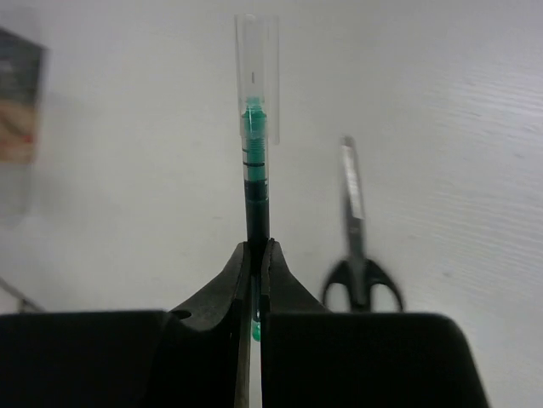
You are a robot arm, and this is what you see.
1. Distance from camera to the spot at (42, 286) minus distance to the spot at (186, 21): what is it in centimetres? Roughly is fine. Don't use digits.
fourteen centimetres
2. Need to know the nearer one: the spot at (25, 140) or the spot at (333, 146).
the spot at (333, 146)
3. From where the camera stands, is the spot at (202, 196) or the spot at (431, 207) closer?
the spot at (431, 207)
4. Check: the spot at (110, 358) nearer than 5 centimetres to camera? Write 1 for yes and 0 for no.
1
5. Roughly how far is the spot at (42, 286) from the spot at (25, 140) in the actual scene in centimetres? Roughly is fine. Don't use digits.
nineteen centimetres
